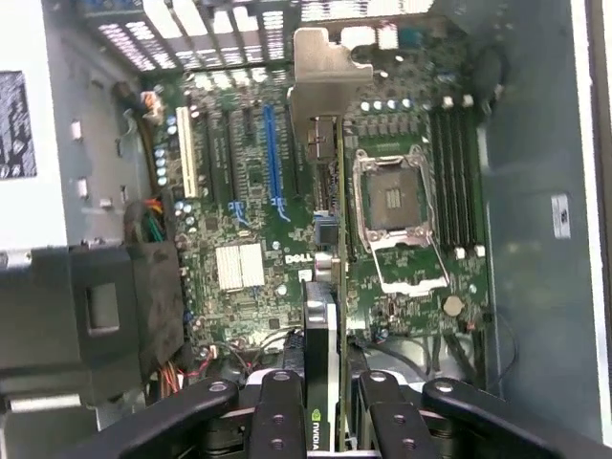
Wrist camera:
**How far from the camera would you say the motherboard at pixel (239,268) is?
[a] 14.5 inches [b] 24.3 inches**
a

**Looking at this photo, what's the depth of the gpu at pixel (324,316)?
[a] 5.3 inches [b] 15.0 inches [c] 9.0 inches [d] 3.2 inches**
a

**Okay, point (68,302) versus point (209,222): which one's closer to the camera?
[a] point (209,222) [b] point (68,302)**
b

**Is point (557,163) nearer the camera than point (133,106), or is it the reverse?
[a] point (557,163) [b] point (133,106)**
a

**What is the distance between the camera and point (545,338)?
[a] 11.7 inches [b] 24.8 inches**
a

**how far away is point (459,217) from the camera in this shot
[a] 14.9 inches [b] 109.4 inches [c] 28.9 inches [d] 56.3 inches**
a

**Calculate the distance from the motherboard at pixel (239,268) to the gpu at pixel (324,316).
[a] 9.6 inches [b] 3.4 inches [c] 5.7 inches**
a

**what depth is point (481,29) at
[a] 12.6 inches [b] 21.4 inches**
a

